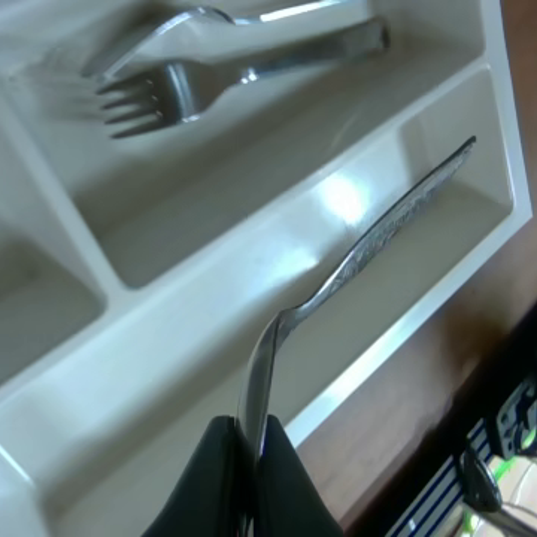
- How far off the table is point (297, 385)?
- About 0.035 m.
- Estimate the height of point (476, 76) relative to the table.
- About 0.040 m.
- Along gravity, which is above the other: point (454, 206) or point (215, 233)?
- Point (215, 233).
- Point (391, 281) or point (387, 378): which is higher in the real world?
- Point (391, 281).
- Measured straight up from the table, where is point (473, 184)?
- About 0.027 m.
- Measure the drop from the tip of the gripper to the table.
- About 0.140 m.
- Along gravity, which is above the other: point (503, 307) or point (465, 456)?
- Point (465, 456).
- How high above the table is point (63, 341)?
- About 0.045 m.
